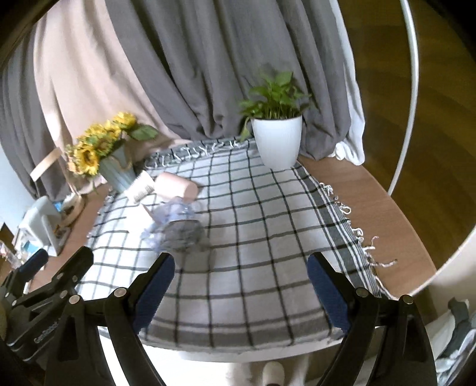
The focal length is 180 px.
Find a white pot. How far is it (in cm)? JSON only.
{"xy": [278, 138], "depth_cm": 43.9}
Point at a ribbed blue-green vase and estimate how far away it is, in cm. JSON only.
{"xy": [116, 168], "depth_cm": 50.9}
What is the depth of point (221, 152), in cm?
63.2
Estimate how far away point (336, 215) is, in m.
0.36
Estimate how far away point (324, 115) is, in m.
0.43
